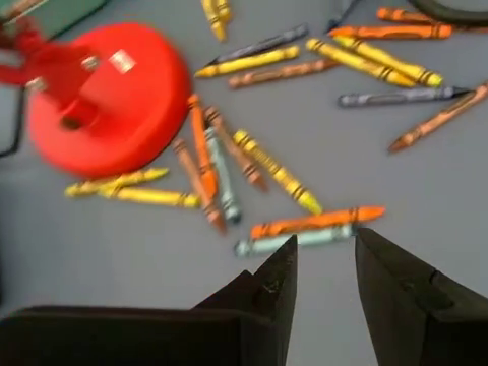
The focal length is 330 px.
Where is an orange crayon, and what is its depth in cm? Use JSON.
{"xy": [356, 215], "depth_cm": 21.8}
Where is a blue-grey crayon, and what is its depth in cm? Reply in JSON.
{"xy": [421, 95], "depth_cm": 23.4}
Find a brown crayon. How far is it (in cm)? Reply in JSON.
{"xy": [473, 98], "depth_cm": 22.4}
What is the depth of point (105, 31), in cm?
29.6
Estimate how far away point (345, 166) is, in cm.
23.6
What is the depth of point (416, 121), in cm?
23.4
